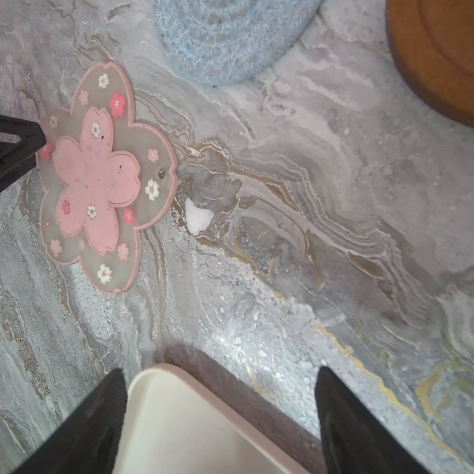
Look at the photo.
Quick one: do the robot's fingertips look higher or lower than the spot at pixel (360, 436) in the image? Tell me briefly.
In the image, the robot's fingertips appear higher than the spot at pixel (360, 436).
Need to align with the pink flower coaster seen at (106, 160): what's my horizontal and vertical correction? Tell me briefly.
Roughly 79 mm left and 43 mm up.
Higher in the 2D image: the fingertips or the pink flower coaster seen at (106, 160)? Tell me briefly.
In the 2D image, the pink flower coaster seen at (106, 160) appears higher than the fingertips.
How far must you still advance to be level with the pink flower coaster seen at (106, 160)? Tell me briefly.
About 137 mm.
